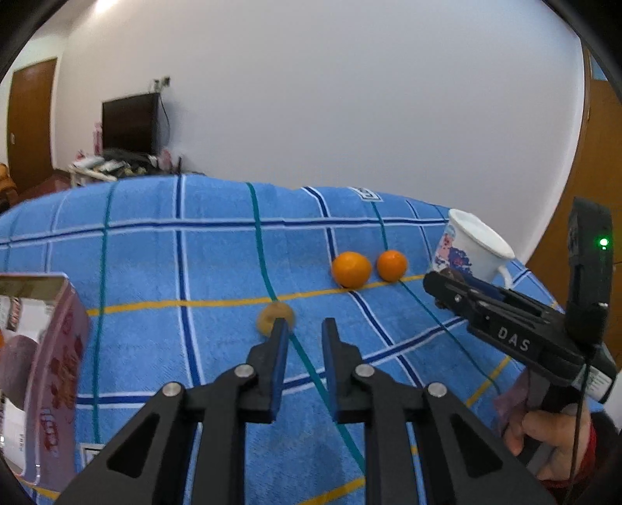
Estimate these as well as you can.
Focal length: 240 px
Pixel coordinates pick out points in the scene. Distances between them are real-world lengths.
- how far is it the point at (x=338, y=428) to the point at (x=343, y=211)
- 22.0 centimeters
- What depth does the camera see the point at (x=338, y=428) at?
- Around 12.4 centimeters.
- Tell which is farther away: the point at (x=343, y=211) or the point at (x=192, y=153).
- the point at (x=192, y=153)
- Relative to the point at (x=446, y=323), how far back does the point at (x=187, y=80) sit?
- My estimate is 78.7 centimeters.
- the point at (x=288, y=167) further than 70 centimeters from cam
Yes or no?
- Yes.
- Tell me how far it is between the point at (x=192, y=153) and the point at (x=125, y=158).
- About 60.9 centimeters apart.
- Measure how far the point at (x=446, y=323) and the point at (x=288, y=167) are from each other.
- Estimated: 114.7 centimeters.
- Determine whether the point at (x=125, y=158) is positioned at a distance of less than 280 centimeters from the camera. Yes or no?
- Yes.
